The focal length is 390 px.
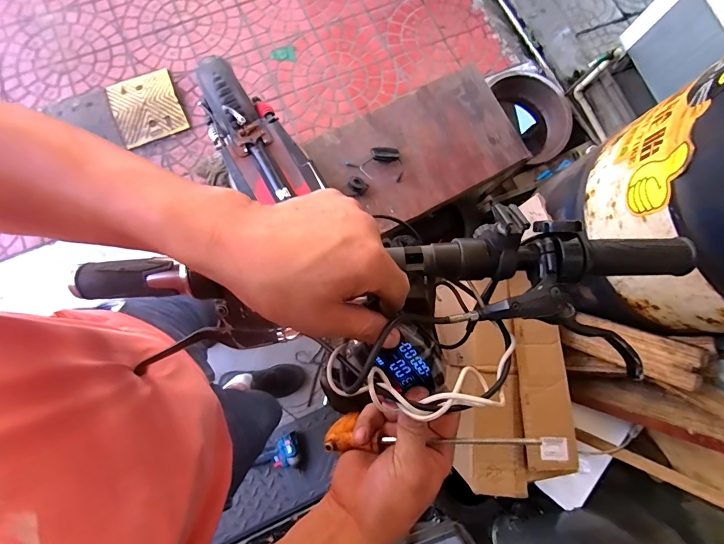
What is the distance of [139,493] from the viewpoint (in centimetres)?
28.7

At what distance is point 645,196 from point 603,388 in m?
0.599

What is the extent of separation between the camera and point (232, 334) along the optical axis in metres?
0.340

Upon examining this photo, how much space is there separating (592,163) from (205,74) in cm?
103.0

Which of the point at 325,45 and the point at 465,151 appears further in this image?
the point at 325,45

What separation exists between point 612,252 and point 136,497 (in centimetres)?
43.0

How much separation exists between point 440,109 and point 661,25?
0.733 m

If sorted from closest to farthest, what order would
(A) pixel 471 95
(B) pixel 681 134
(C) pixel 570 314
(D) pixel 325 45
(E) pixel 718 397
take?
(C) pixel 570 314 → (B) pixel 681 134 → (E) pixel 718 397 → (A) pixel 471 95 → (D) pixel 325 45

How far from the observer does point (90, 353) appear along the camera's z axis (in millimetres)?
322

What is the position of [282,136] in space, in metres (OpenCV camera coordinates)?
(-0.212, -0.361, 1.027)

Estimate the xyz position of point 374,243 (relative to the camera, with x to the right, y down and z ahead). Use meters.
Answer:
(0.008, -0.018, 0.243)

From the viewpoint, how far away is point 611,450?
3.300 ft

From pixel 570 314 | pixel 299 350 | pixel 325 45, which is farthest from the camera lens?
pixel 325 45

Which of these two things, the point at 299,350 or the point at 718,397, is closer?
the point at 718,397

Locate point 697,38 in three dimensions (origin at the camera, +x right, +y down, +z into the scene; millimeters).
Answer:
(964, -668, 1107)

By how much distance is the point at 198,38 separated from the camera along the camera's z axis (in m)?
1.590

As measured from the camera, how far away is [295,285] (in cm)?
23.1

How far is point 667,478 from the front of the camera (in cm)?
91.6

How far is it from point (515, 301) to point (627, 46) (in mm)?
1464

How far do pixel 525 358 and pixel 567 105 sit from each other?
110.7 cm

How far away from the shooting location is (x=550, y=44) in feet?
5.282

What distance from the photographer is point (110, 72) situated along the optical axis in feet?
5.027

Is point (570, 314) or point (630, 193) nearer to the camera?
point (570, 314)
